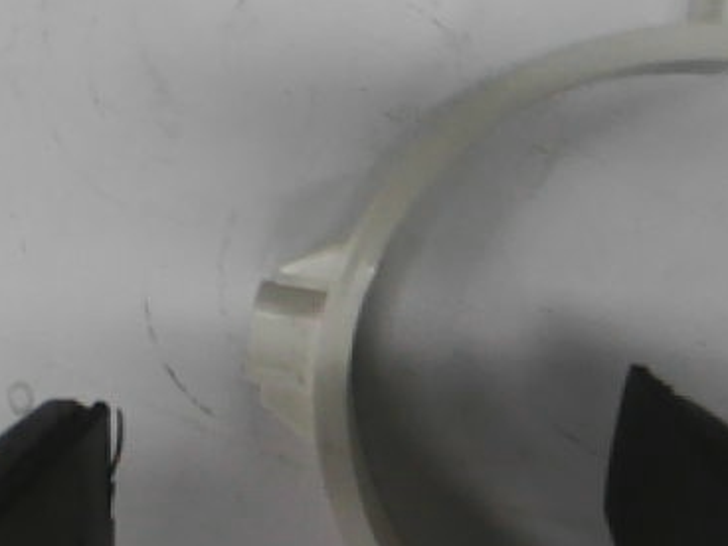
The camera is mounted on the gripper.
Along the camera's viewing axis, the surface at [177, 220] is 17.7 centimeters out.
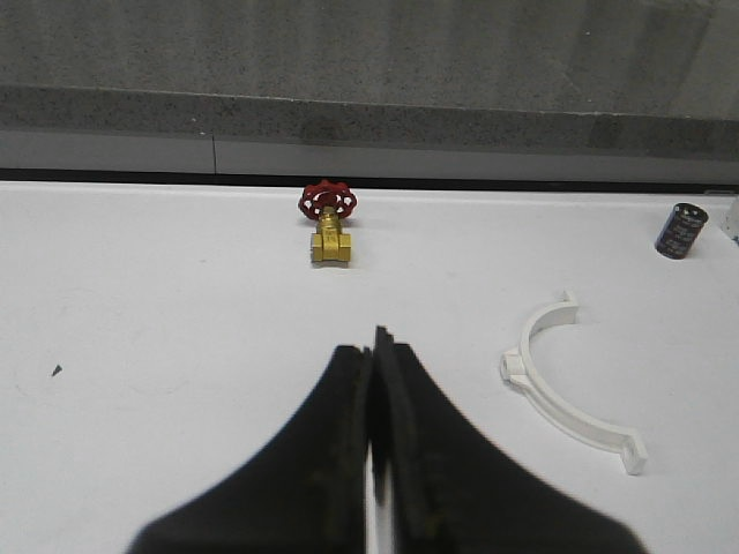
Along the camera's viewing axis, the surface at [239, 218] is 53.0 centimeters out.
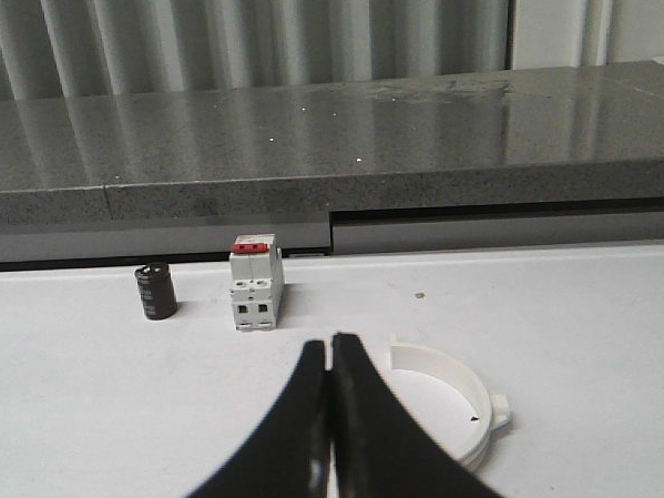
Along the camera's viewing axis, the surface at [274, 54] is 111.5 centimeters out.
